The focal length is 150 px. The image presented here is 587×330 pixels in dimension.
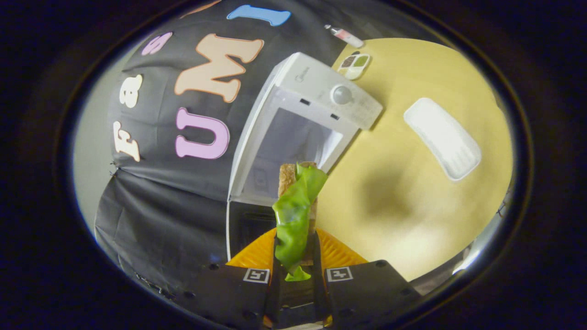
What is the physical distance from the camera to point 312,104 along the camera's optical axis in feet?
0.861

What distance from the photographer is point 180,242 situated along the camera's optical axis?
0.599 metres

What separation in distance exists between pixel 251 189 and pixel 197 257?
84.0cm

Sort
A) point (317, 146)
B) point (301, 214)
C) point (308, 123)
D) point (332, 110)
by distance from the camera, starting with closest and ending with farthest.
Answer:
point (301, 214) → point (332, 110) → point (317, 146) → point (308, 123)

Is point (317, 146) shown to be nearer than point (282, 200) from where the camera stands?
No

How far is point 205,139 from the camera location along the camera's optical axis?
60.6 centimetres

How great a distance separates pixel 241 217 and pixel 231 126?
0.474 metres

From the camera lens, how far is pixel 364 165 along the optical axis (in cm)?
31.0

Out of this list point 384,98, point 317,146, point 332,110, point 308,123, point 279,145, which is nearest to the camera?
point 332,110

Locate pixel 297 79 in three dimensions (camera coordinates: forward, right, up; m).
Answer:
(0.197, 0.005, 0.161)

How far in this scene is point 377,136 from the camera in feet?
0.957

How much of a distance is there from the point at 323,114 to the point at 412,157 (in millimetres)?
205

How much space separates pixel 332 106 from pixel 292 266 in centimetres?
27.0

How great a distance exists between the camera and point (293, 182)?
12.4 cm

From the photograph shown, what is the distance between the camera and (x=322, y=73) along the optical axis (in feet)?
0.637

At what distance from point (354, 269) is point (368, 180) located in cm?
26.7

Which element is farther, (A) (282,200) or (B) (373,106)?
(B) (373,106)

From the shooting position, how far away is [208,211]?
0.787 meters

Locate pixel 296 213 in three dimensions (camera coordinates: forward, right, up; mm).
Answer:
(103, 2, -37)

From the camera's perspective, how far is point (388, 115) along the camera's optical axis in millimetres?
266

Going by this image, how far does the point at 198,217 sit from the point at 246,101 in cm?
77.9

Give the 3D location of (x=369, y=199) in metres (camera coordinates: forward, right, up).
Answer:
(0.276, 0.159, -0.075)

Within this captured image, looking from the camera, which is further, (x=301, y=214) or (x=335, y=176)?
(x=335, y=176)
